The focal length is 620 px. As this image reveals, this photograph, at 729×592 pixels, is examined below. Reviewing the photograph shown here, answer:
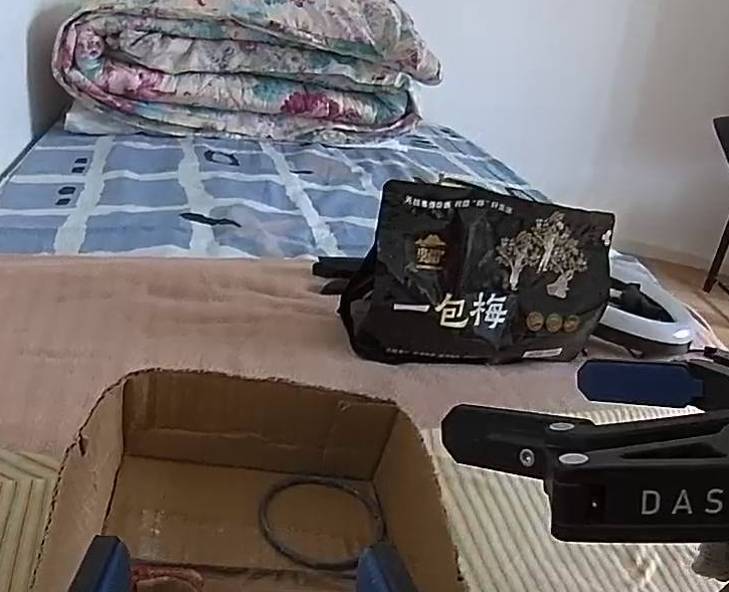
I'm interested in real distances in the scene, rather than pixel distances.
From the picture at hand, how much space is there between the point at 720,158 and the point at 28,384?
7.922 feet

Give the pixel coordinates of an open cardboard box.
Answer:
(92, 487)

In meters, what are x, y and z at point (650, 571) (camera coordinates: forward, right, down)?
(0.350, 0.197, 0.168)

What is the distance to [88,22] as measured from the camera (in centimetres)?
94.7

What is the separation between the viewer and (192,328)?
49.4cm

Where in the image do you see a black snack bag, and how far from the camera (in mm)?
(477, 275), 511 mm

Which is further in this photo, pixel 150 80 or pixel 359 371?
pixel 150 80

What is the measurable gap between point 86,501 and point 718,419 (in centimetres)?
26.7

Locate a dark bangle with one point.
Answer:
(323, 525)

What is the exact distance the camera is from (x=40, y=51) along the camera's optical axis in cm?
102.4

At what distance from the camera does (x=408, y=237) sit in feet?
1.576

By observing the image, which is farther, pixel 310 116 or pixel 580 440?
pixel 310 116

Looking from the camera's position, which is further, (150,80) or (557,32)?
(557,32)

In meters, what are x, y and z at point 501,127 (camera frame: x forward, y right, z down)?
(1.833, 0.429, -0.521)

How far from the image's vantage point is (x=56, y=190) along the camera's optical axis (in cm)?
79.3

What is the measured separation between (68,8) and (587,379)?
56.30 inches

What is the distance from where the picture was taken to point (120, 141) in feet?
3.398

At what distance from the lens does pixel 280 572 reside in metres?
0.289

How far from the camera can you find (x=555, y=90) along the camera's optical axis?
181.3cm

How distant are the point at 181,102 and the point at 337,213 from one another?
0.453m

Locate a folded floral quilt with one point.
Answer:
(237,53)
